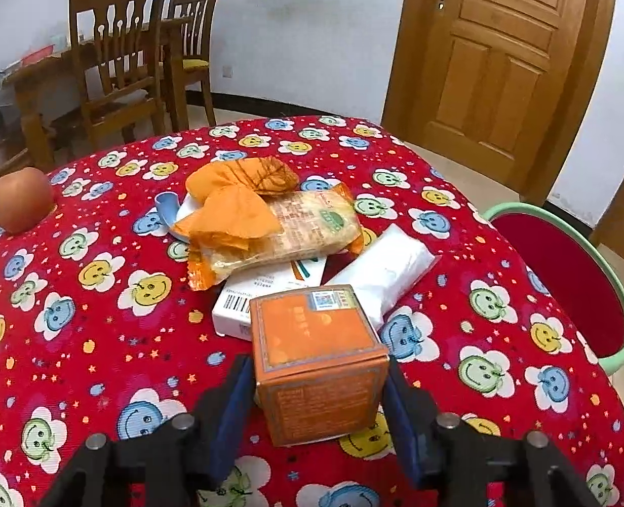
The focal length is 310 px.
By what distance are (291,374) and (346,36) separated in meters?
1.756

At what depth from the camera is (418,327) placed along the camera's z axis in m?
0.170

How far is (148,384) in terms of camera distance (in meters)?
0.133

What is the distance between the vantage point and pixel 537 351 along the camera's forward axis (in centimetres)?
15.9

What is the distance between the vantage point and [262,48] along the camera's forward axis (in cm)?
161.7

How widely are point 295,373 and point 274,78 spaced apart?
6.574 ft

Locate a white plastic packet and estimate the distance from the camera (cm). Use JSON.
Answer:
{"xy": [392, 265], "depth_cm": 16.8}

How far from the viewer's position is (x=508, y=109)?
1316 mm

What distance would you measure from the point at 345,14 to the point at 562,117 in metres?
1.215

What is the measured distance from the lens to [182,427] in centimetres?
6.7

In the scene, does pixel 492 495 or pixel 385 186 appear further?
pixel 385 186

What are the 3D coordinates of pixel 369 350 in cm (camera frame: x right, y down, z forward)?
(1.9, 3.1, 9.7)

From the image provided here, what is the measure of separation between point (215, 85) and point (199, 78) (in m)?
0.595

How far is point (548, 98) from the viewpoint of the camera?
3.724 ft

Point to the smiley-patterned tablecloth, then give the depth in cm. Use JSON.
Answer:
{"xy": [70, 342], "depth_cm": 14.3}

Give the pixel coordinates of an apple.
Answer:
[22,198]

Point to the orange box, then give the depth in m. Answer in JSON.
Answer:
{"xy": [316, 360], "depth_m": 0.094}

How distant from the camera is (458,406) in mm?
133

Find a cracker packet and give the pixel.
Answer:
(287, 235)

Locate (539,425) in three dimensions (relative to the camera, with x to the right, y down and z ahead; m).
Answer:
(0.130, 0.094, 0.121)

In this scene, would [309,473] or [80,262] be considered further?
[80,262]

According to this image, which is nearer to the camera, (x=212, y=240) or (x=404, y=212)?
(x=212, y=240)

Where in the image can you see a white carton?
(242,304)
